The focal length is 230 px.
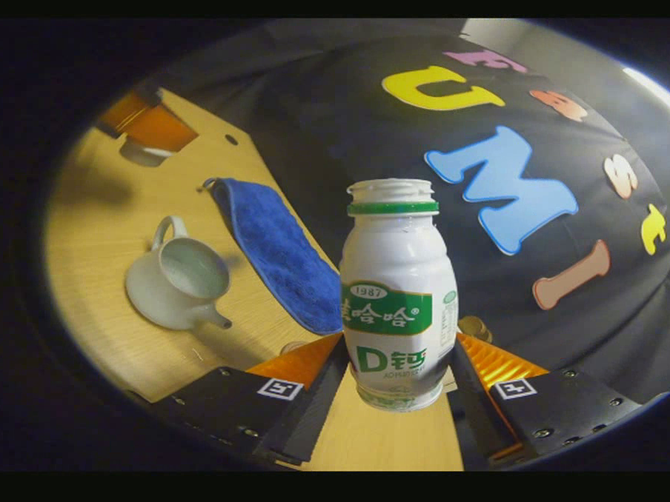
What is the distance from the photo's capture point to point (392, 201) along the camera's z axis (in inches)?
3.52

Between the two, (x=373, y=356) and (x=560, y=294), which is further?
(x=560, y=294)

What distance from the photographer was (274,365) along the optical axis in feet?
0.318

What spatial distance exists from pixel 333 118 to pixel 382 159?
0.211m

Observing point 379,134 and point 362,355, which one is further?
point 379,134

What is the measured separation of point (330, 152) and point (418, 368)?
0.562m

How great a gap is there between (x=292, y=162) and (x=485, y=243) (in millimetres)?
552

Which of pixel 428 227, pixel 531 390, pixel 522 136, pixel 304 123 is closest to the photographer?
pixel 531 390

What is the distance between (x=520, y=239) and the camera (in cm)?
39.9

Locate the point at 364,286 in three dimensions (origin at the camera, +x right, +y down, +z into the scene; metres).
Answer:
(0.012, 0.017, 0.093)

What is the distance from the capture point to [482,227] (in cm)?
43.3

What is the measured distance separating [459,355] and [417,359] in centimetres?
2.8

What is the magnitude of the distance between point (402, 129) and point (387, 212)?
1.667 ft

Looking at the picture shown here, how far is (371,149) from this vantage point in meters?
0.491

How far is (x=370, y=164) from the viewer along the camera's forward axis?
49.8cm

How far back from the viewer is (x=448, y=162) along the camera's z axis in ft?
1.424

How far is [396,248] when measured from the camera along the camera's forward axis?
0.089m

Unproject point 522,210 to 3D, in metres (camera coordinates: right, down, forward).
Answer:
(0.441, -0.123, 0.387)

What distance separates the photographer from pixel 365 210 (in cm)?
9.4

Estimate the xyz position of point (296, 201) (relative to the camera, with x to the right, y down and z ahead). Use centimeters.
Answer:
(-10.5, -14.6, 57.3)

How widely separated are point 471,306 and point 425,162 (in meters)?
0.421

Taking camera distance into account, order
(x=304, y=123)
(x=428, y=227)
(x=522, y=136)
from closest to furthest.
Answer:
(x=428, y=227) → (x=522, y=136) → (x=304, y=123)

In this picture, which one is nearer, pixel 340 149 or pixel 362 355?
pixel 362 355
